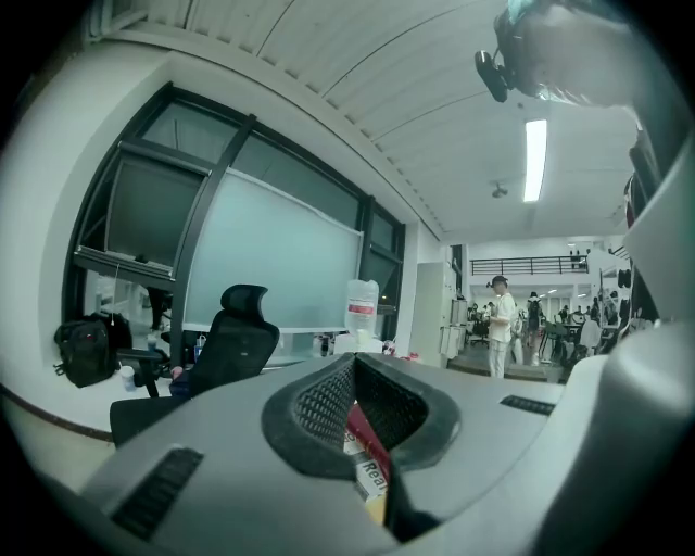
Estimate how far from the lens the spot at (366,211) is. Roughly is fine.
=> approximately 2.1 metres
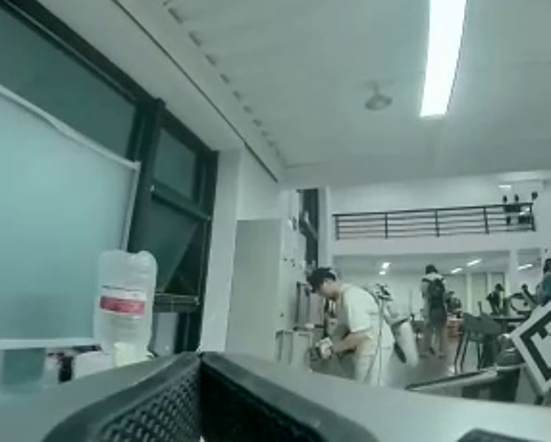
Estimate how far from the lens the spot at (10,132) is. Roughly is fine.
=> approximately 1.0 metres
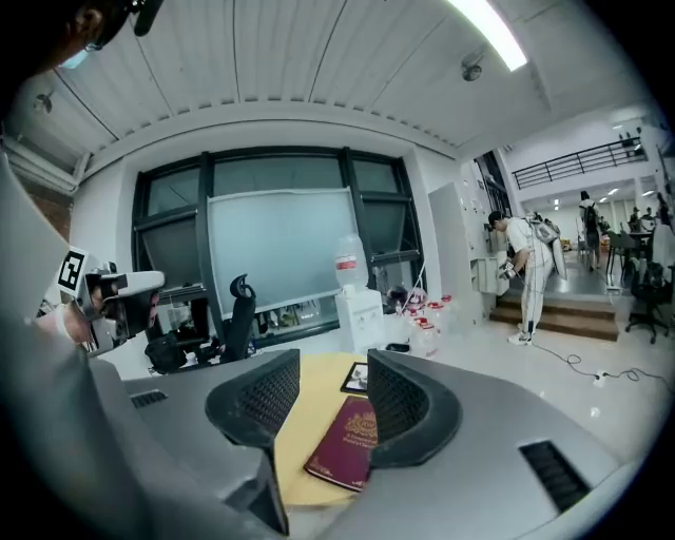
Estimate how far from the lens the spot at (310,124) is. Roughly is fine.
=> approximately 1.3 metres
